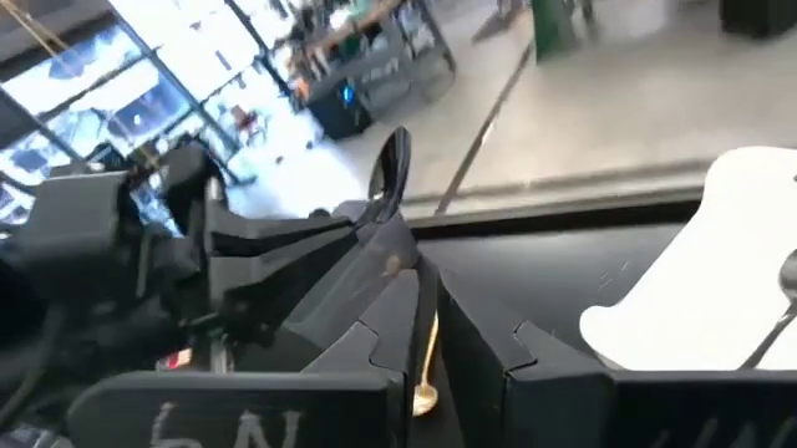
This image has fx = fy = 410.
Input: Which should a helper touch first if told to work through the objects from left to right in this photo, the dark spoon seen at (790, 265) or the gold spoon seen at (425, 400)?
Output: the gold spoon
Input: If you push the dark spoon seen at (790, 265) toward the centre of the photo, on which side of it are you, right or left?
Output: right
Input: If objects were handed over in order from the top of the image to the bottom, which of the gold spoon seen at (425, 400) or the dark spoon seen at (790, 265) would be handed over first?
Output: the dark spoon
Input: Scanning this photo from top to bottom, which of the gold spoon seen at (425, 400) or the dark spoon seen at (790, 265) do you reach last?
Output: the gold spoon
